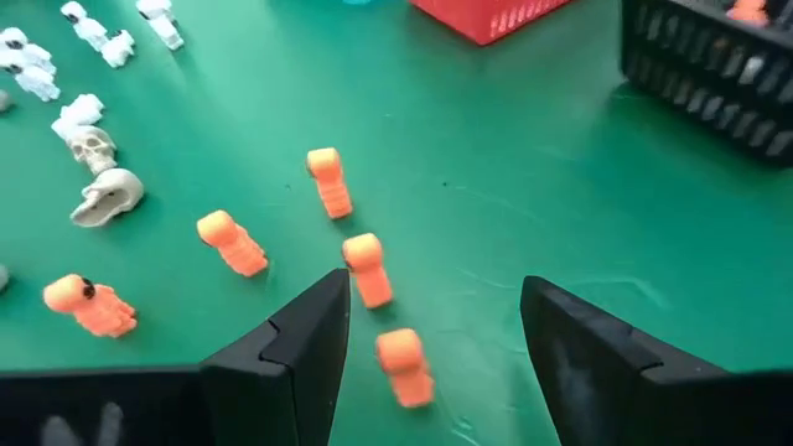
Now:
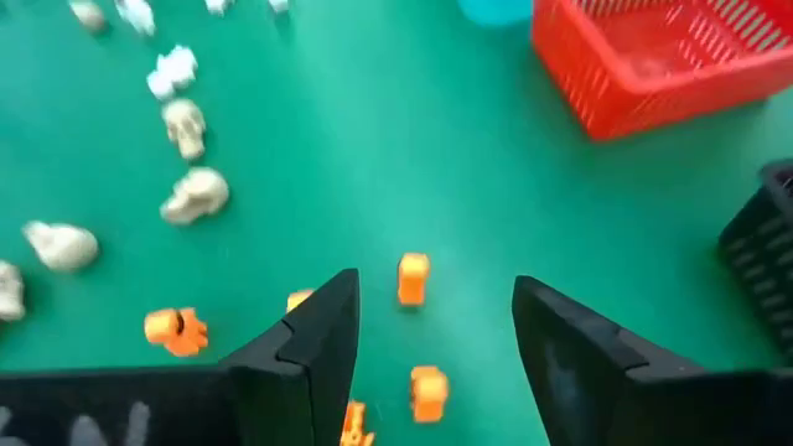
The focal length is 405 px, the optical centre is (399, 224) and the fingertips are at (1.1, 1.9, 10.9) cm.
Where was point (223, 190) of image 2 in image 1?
[136, 183]
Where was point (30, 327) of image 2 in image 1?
out of view
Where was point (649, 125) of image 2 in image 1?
[526, 16]
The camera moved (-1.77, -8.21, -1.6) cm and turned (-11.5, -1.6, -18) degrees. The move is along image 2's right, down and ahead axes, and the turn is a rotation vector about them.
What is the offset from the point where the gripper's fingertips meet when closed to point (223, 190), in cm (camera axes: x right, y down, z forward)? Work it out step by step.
Same point in image 1: (136, 183)
Lens distortion: small
Without the rotation = (136, 183) rotated by (11.5, 1.6, 18) degrees = (175, 18)
Shift in y = 18 − 190 = -172 px
Pixels from centre = 18 − 224 = -206 px
Depth = (focal length × move down − pixels from centre × move ahead) / shift = (405 × (-8.21) − (-206) × (-1.6)) / (-172) = (-3325.05 − 329.6) / (-172) = -3654.65 / (-172) = 21.2 cm
Right of the camera = (x − centre x) × depth / focal length = (223 − 399) × 21.2 / 405 = -9.2 cm
Down from the camera = (y − centre y) × depth / focal length = (190 − 224) × 21.2 / 405 = -1.8 cm
Offset = (right, down, depth) − fingertips = (-9.2, -1.8, 21.2) − (1.1, 1.9, 10.9) = (-10.3, -3.7, 10.3) cm
Would closing now pinch that exact spot? no
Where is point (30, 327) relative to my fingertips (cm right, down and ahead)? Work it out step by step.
Same point in image 1: out of view, so can't triangulate
Estimated depth ≈ 19.0 cm
Right of the camera ≈ -17.6 cm
Down from the camera ≈ 4.9 cm
Offset = (right, down, depth) − fingertips = (-17.6, 4.9, 19.0) − (1.1, 1.9, 10.9) = (-18.7, 3.0, 8.1) cm
Would closing now pinch that exact spot? no
